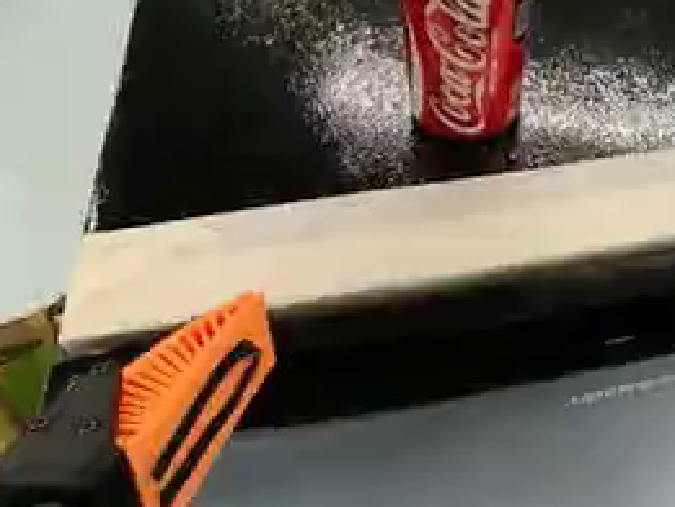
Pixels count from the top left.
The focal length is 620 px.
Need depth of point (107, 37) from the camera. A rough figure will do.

66 inches

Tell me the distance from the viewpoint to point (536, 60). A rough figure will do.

13 inches

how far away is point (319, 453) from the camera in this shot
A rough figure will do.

12 inches

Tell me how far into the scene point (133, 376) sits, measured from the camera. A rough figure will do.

6 inches

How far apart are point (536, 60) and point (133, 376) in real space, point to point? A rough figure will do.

10 inches

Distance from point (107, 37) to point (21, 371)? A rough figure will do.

39 inches

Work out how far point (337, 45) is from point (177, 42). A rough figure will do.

4 inches

